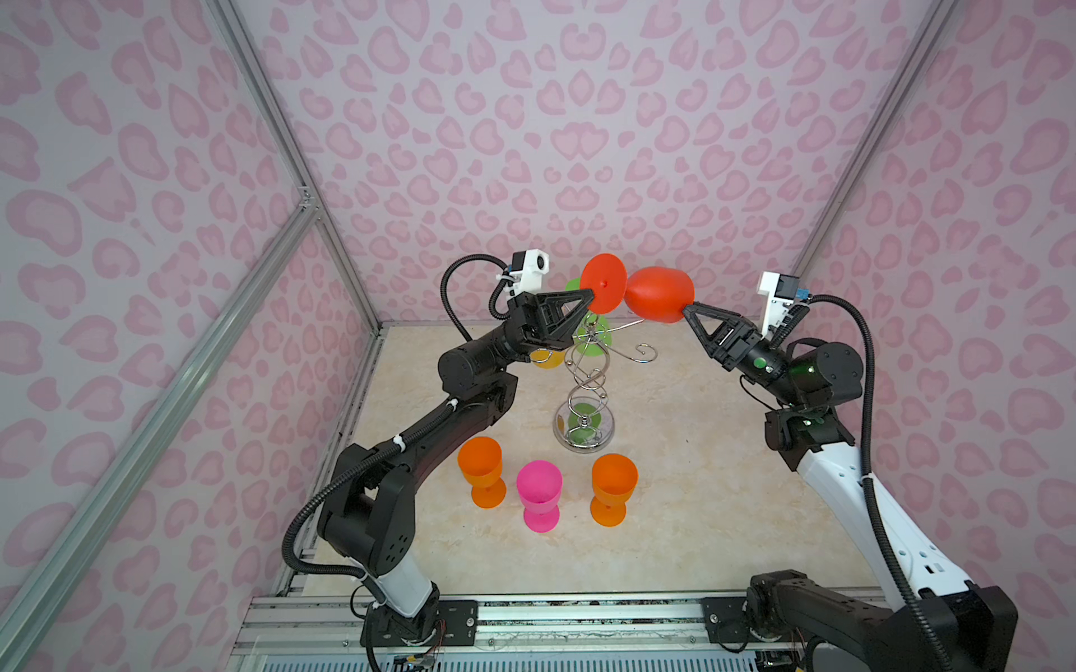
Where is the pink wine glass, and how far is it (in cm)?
(541, 497), 73.0 cm
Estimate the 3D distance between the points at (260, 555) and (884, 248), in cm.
138.4
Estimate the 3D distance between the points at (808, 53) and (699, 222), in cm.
36.1
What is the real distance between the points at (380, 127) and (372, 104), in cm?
4.2
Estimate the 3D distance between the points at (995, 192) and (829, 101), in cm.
33.4
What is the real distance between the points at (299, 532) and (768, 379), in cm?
59.0
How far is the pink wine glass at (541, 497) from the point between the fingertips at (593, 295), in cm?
38.1
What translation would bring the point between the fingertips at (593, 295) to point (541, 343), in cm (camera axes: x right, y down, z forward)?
-6.8, 6.1, 3.4
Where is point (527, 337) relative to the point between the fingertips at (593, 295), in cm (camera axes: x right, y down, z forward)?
-8.5, 5.5, 0.1
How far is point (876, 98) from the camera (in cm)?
81.9
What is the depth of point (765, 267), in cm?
113.4
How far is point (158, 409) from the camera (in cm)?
57.9
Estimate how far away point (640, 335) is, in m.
1.211
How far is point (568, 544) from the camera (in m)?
0.840
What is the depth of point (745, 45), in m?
0.763
